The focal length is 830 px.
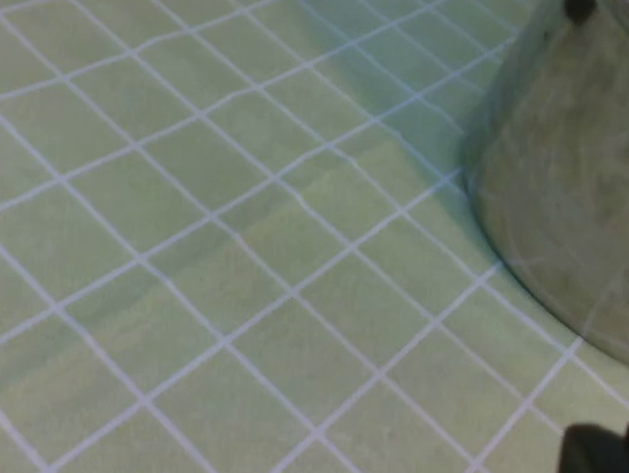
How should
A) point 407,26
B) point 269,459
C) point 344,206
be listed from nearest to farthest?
point 269,459
point 344,206
point 407,26

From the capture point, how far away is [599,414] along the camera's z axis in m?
0.348

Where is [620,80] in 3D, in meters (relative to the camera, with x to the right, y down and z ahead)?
(0.111, -0.057, 0.312)

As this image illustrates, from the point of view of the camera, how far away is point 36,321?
0.953 feet

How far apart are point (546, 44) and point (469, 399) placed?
0.490 feet

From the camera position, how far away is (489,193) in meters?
0.386

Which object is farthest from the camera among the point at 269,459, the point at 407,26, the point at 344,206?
the point at 407,26

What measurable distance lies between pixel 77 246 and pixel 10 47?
0.382 feet

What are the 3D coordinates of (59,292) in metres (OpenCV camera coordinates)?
(-0.093, 0.021, 0.301)

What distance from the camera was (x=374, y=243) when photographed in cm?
37.1

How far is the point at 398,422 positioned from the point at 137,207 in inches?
5.33

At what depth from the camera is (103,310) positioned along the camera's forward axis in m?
0.302

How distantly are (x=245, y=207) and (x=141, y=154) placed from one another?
5.1cm

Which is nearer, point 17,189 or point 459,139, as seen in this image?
point 17,189

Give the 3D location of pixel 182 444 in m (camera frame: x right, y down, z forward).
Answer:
(-0.044, 0.070, 0.278)

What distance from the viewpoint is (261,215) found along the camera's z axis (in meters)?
0.359

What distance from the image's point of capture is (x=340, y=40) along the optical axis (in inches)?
18.42

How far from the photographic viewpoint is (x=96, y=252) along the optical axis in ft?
1.044

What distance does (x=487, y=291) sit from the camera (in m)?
0.374

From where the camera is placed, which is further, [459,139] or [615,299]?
[459,139]

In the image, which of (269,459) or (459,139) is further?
(459,139)

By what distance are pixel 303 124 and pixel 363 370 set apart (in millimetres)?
141

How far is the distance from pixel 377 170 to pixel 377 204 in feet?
0.078
